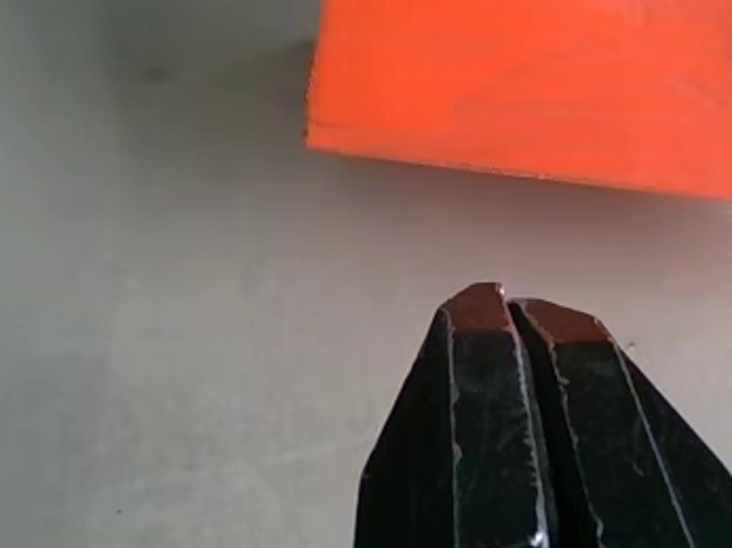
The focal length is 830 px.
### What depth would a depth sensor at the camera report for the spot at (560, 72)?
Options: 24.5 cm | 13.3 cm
13.3 cm

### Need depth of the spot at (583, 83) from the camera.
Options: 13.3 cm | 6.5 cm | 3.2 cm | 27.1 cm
13.3 cm

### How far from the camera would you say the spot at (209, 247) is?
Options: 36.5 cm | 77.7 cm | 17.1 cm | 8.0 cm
17.1 cm

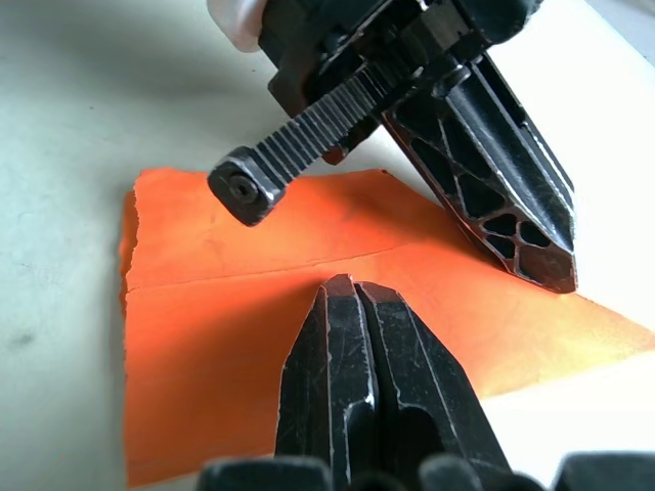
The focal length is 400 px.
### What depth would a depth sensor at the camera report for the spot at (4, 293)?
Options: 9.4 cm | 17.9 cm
9.4 cm

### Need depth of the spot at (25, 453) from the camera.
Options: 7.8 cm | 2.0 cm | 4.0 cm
7.8 cm

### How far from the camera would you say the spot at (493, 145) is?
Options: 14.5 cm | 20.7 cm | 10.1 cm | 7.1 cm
10.1 cm

